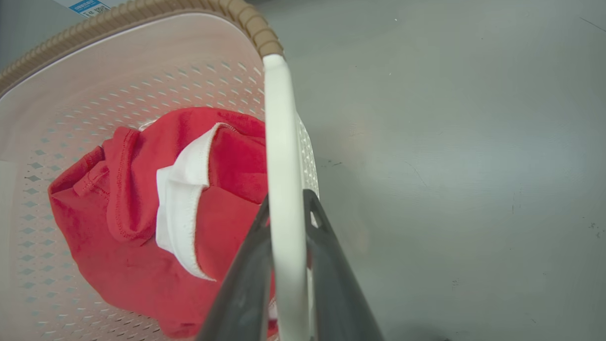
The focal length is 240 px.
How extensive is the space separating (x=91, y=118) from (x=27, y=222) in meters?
0.11

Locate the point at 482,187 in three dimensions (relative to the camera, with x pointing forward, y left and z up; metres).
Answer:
(0.216, -0.160, -0.015)

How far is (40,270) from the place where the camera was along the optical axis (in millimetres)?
203

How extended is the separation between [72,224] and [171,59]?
174 mm

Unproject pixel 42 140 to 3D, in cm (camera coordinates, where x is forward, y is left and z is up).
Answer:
(21.1, 23.3, 2.8)

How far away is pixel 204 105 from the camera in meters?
0.23

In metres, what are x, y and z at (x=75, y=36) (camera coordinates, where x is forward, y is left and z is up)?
(0.156, 0.146, 0.086)

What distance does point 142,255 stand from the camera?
0.660ft

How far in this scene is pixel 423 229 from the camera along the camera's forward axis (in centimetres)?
22.1

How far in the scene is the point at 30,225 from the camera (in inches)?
8.22

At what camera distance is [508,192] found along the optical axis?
21.4 cm

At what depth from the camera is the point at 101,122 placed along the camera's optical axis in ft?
0.75

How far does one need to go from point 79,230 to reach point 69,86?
123mm

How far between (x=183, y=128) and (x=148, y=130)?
0.126ft

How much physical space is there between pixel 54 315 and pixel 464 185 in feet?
1.26

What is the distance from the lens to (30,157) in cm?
21.2

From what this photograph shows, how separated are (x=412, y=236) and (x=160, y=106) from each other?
10.22 inches

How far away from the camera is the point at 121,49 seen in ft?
0.55
